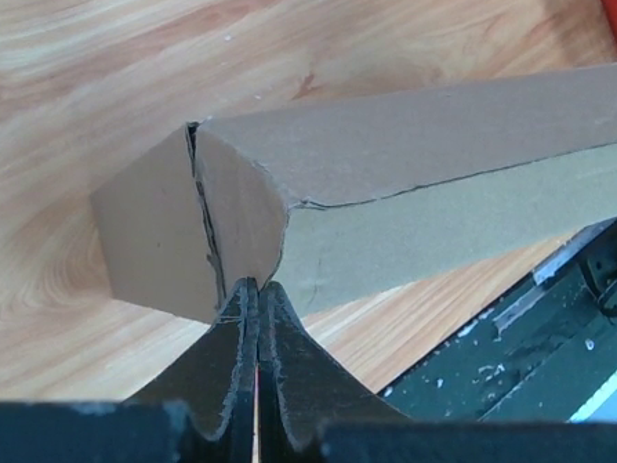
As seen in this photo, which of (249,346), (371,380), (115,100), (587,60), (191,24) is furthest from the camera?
(587,60)

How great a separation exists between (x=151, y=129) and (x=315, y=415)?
0.293 m

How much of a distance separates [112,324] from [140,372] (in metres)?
0.032

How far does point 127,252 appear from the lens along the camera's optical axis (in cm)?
27.7

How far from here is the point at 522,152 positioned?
185 millimetres

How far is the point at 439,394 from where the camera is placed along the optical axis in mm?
432

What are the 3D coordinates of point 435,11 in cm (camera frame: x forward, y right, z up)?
(44.4, 9.3, 16.2)

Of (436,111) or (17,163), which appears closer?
(436,111)

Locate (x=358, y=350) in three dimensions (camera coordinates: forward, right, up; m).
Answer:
(0.403, 0.032, -0.079)

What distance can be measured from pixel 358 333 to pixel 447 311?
77mm

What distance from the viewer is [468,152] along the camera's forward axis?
18.4cm

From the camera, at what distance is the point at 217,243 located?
0.588 ft

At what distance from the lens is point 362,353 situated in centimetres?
40.4

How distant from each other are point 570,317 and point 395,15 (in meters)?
0.275

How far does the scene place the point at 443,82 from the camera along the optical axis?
1.463 feet

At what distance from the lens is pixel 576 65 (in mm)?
517

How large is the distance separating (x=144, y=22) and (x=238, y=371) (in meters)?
0.301

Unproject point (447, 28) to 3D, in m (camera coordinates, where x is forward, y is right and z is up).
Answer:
(0.449, 0.103, 0.151)

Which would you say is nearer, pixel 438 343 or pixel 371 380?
pixel 371 380

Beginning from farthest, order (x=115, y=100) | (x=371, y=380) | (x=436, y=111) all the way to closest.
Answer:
(x=371, y=380) → (x=115, y=100) → (x=436, y=111)

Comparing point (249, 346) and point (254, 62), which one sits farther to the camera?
point (254, 62)

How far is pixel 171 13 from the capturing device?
34.7 cm

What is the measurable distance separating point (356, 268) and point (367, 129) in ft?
0.162
